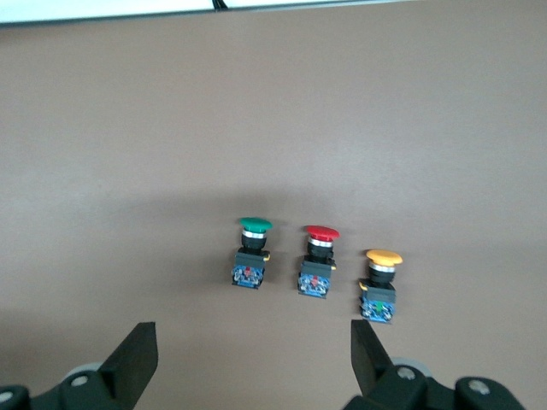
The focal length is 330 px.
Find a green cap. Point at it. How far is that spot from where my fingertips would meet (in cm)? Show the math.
Where the fingertips would meet: pixel (253, 326), depth ≈ 16.4 cm
Green cap: pixel (257, 225), depth ≈ 37.2 cm
Forward = object depth - fingertip depth = 37.2 - 16.4 = 20.8 cm
Right of the fingertips ≈ -0.9 cm
Down from the fingertips ≈ -3.8 cm
Straight-line distance = sqrt(forward^2 + right^2 + down^2) = sqrt(20.8^2 + (-0.9)^2 + (-3.8)^2) = 21.2 cm
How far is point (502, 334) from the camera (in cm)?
38.5
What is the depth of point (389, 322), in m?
0.37
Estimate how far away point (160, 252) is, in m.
0.41
